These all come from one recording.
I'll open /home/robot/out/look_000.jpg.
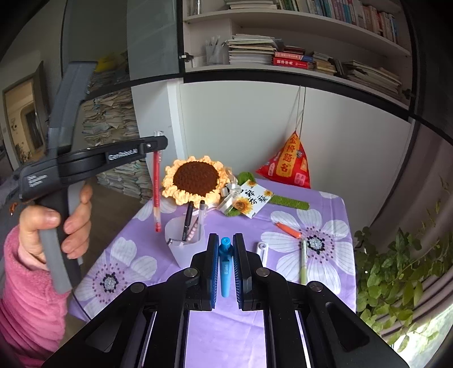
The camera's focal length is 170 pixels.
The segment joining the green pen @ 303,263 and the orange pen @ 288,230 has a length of 9 centimetres.
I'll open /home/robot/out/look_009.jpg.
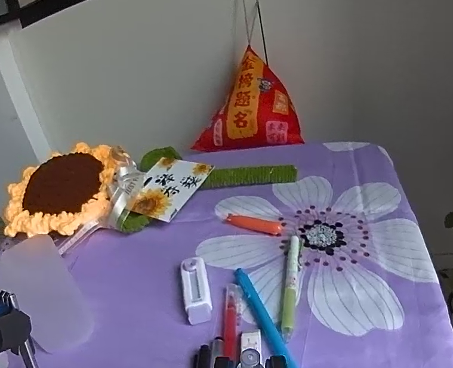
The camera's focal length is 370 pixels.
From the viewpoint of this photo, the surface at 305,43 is 67 centimetres away.
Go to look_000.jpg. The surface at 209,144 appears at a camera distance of 79 centimetres.
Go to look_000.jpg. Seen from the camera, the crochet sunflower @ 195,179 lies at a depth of 46 centimetres.
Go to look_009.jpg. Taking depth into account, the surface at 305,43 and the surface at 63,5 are 51 centimetres apart.
